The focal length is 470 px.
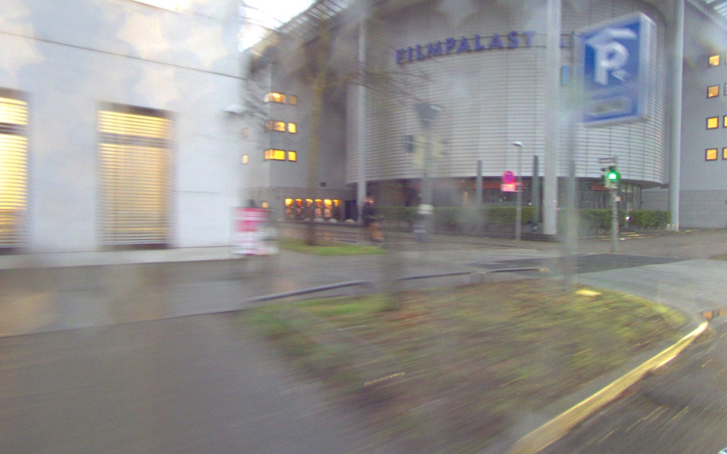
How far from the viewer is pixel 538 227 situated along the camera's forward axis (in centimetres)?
2712

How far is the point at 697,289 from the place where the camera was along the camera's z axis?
9.45m

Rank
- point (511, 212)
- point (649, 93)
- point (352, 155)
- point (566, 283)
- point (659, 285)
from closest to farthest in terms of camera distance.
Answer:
point (649, 93)
point (566, 283)
point (659, 285)
point (511, 212)
point (352, 155)

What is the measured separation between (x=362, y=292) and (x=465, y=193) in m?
28.6

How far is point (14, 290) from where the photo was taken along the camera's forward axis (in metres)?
6.70

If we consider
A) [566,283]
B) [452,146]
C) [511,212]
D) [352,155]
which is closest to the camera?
[566,283]

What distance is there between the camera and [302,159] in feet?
167

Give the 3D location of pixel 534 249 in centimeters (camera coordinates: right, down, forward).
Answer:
(656, 81, 1804)

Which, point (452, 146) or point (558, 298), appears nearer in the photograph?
point (558, 298)

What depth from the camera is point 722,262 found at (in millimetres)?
14355

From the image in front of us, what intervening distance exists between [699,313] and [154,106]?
1053 centimetres

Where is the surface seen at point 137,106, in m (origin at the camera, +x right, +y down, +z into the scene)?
(-4.82, -2.48, 9.93)

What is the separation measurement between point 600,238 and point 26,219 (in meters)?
23.2

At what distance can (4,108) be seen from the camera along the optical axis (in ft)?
28.1

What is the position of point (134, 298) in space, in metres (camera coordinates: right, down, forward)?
(-3.16, 0.95, 6.44)

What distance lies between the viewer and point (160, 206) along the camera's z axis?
33.6ft

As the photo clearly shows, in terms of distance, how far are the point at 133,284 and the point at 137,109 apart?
4290mm

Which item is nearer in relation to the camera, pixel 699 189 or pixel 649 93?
pixel 649 93

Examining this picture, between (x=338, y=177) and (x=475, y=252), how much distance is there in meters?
39.8

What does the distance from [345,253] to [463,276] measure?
14.7 feet

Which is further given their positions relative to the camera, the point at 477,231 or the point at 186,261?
the point at 477,231

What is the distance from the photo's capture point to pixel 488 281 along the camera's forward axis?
825 cm

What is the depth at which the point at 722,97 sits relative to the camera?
44198 mm
